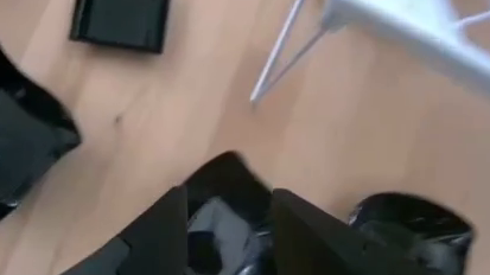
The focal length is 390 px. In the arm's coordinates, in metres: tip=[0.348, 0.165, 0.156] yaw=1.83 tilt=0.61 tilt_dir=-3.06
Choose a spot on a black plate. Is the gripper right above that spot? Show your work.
Black plate: at (221, 255)
Going straight down, the gripper lands at: (184, 228)
Offset right in the image ≈ 0.020 m
Offset up in the image ≈ -0.017 m
Image right, in the arm's axes = (cos(yaw), sin(yaw)) = (cos(1.83), sin(1.83)) = (-0.256, 0.967)
Image up, in the arm's axes = (-sin(yaw), cos(yaw)) = (-0.967, -0.256)
Move = offset right * image right + offset up * image up = 0.020 * (-0.256, 0.967) + (-0.017) * (-0.967, -0.256) = (0.011, 0.024) m
New position = tip + move = (0.348, 0.165) + (0.011, 0.024) = (0.359, 0.189) m
Length of the move = sqrt(0.011^2 + 0.024^2) = 0.026 m
Lined up (within 0.02 m)? 0.026 >= 0.02, so no
